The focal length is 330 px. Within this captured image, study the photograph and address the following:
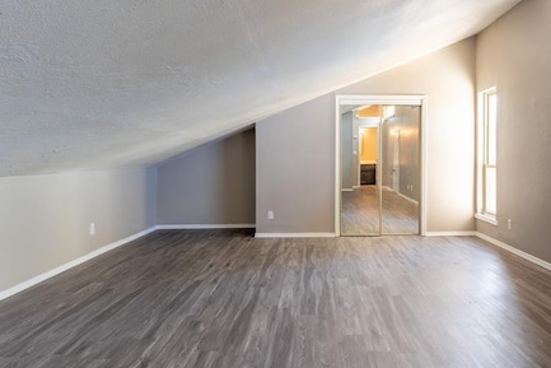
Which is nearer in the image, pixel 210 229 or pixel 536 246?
pixel 536 246

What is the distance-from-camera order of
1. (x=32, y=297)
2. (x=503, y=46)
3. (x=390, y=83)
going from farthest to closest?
(x=390, y=83) > (x=503, y=46) > (x=32, y=297)

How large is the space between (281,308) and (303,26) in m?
2.03

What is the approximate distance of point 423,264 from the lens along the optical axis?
3.49 meters

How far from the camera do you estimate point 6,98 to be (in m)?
1.57

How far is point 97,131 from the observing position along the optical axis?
2.52 m

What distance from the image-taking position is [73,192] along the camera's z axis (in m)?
3.90

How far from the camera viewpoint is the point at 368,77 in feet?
15.2

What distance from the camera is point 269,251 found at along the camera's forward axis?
4281 millimetres

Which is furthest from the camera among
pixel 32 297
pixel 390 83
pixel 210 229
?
pixel 210 229

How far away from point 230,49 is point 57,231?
2.99 metres

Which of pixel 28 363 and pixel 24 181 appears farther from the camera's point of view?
pixel 24 181

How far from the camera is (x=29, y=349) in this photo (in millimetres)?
2285

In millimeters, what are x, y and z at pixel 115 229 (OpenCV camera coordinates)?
(-2092, 590, 4755)

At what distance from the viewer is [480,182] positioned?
4494mm

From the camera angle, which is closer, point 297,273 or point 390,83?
point 297,273

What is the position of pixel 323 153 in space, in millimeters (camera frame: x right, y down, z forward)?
(758, -470, 4833)

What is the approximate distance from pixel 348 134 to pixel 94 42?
161 inches

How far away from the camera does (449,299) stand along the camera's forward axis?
2.58m

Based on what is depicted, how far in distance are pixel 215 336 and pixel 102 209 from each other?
2885 mm

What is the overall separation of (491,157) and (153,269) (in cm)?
460

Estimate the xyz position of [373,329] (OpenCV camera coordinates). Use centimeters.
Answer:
(68, 98, 221)

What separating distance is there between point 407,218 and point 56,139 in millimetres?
4417
